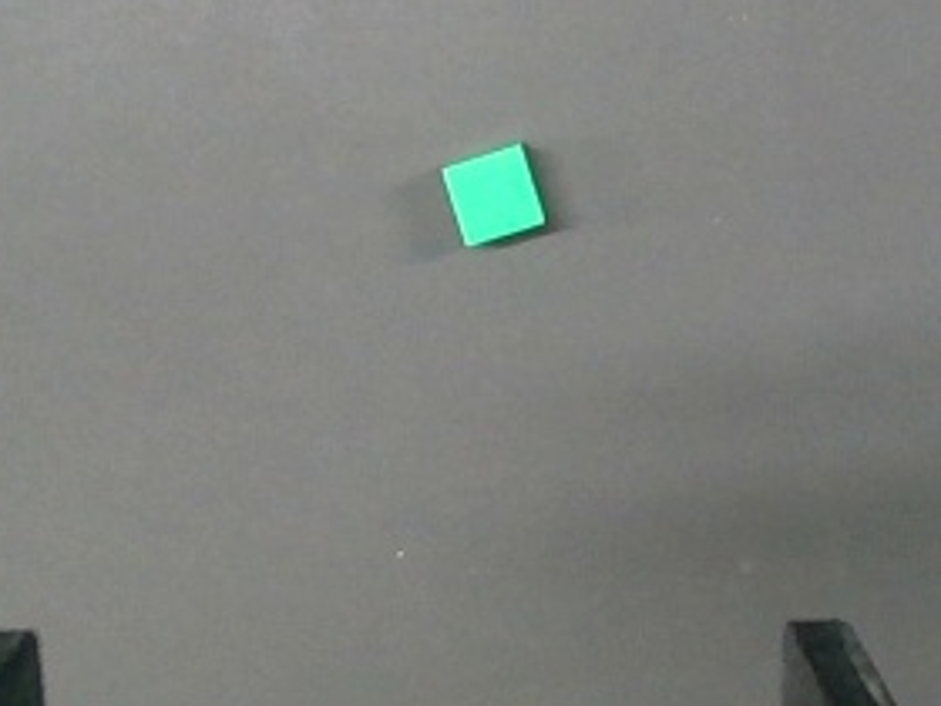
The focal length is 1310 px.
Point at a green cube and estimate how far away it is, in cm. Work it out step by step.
Position in the image: (495, 200)
Opposite edges: (482, 157), (506, 238)
Size in pixels = √((506 - 482)² + (238 - 157)²) = 84 px
True size ≈ 3.6 cm
Depth = focal length × true size / size in pixels = 1310 × 3.6 / 84 = 56.1 cm
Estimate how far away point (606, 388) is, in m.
0.589
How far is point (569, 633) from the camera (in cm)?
59.9
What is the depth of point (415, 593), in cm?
60.0
